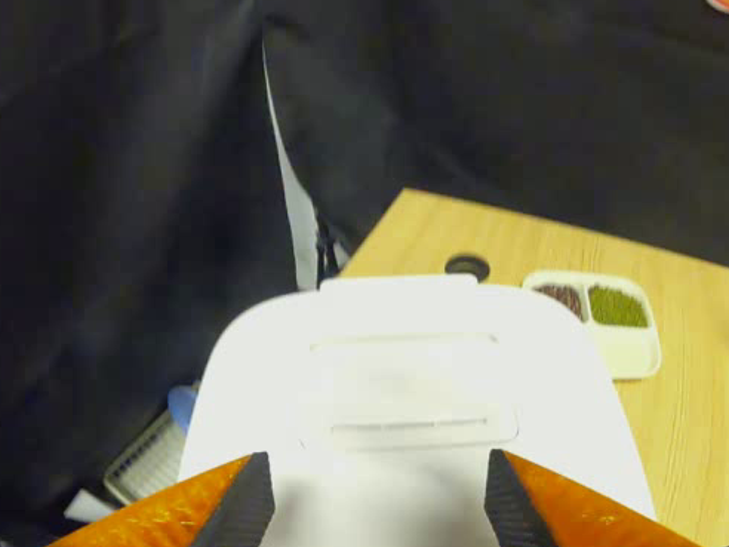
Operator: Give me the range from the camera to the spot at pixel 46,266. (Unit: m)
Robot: about 0.567 metres
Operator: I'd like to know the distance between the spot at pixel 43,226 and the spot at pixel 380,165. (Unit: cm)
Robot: about 67.2 centimetres
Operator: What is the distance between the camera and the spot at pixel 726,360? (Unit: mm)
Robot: about 438 millimetres
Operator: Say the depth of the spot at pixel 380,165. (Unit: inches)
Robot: about 38.6 inches
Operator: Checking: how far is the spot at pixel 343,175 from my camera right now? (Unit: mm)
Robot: about 1035 millimetres
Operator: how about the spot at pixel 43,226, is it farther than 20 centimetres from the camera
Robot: yes
